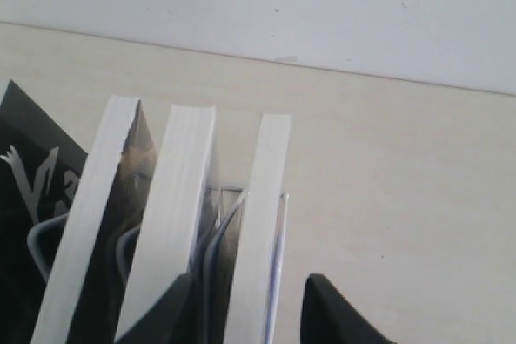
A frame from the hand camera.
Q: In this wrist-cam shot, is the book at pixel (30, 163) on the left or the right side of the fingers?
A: Left
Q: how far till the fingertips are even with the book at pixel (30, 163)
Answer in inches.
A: ~3.2 inches
